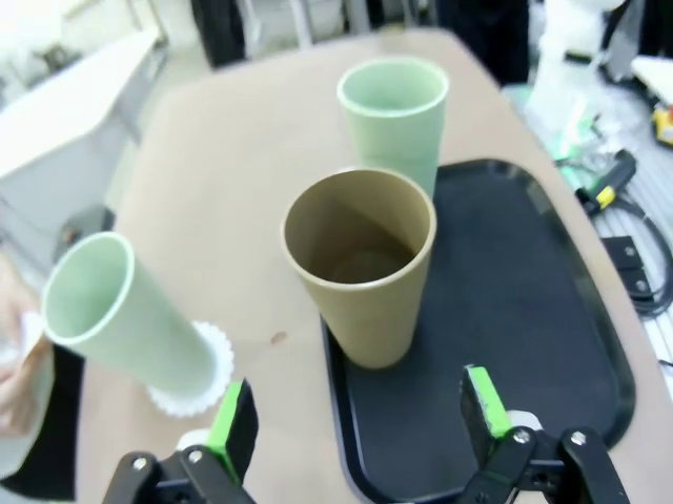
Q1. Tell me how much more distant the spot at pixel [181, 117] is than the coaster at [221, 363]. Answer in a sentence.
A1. Measured from the camera, the spot at pixel [181, 117] sits behind the coaster at [221, 363] by 27.1 cm.

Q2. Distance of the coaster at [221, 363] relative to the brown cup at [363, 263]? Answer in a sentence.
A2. A string stretched from the brown cup at [363, 263] to the coaster at [221, 363] would measure 16.8 cm.

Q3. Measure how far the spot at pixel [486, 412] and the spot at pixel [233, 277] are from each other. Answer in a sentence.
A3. The real-world distance between the spot at pixel [486, 412] and the spot at pixel [233, 277] is approximately 33.3 cm.

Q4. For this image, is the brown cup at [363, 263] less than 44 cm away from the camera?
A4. yes

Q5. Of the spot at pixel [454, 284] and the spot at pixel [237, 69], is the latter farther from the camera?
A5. yes

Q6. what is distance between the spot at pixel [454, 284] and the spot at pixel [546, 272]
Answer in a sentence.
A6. The real-world distance between the spot at pixel [454, 284] and the spot at pixel [546, 272] is approximately 9.6 cm.

